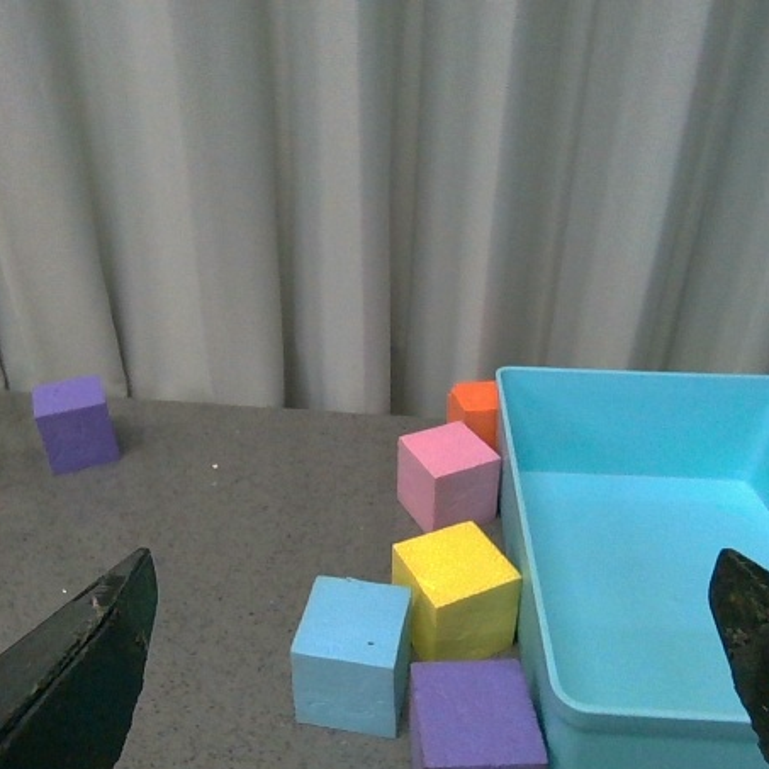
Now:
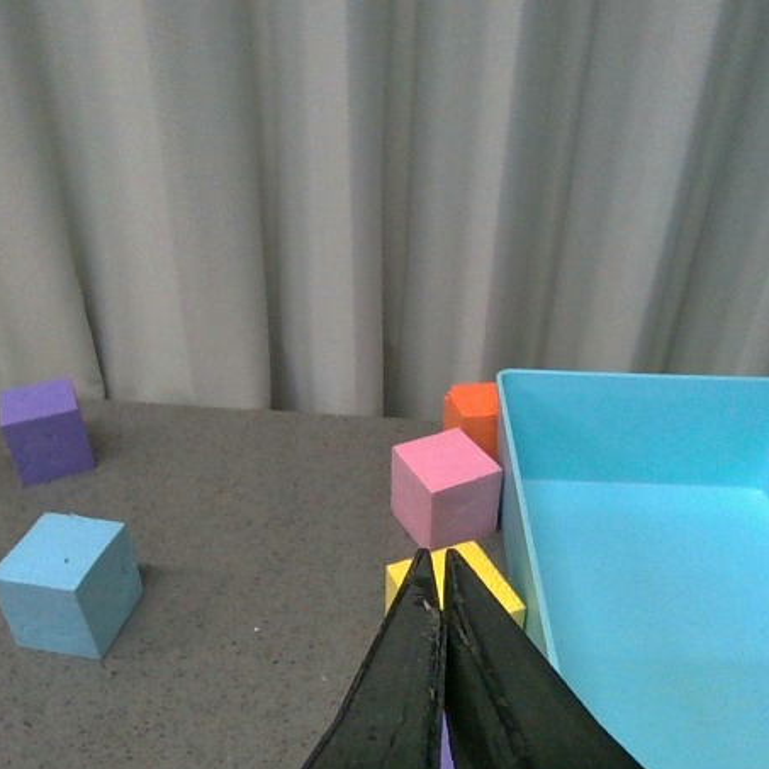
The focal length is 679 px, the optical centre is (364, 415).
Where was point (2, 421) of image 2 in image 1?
[36, 414]
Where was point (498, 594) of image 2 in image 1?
[495, 567]
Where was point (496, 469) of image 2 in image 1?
[495, 457]
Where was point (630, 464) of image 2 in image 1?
[622, 457]
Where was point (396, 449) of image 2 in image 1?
[402, 439]
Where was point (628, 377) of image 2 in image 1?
[621, 374]
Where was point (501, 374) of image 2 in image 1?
[500, 371]
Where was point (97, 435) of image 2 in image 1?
[122, 429]
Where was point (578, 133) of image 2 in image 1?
[573, 148]
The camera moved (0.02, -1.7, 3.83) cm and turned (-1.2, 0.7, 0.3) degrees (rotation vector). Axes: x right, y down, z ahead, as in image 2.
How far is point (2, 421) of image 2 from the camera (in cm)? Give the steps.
Match in image 1: (36, 414)
Lens distortion: small
Corrected for the turn = (36, 414) rotated by (1.2, -0.7, -0.3) degrees = (26, 401)
Shift in x = 26 - 2 = 24 px
Pixels from centre = 26 - 364 = -338 px
Depth = (focal length · move right - pixels from centre · move ahead) / shift = (679 · 0.02 - (-338) · 3.83) / 24 = (13.58 - (-1294.54)) / 24 = 1308.12 / 24 = 54.5 cm
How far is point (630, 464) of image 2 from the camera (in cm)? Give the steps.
Match in image 1: (622, 457)
Lens distortion: small
Corrected for the turn = (622, 457) rotated by (1.2, -0.7, -0.3) degrees = (612, 441)
Shift in y = 441 - 464 = -23 px
Pixels from centre = 441 - 415 = 26 px
Depth = (focal length · move down - pixels from centre · move ahead) / shift = (679 · (-1.7) - 26 · 3.83) / (-23) = (-1154.3 - 99.58) / (-23) = -1253.88 / (-23) = 54.5 cm
